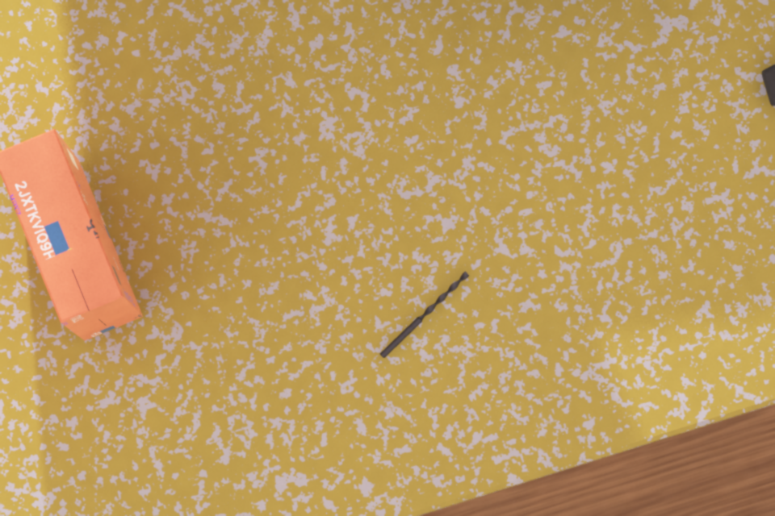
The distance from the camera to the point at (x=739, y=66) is 1123 millimeters.
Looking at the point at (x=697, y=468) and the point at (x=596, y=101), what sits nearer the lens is the point at (x=596, y=101).
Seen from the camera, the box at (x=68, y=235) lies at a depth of 1030 millimeters.
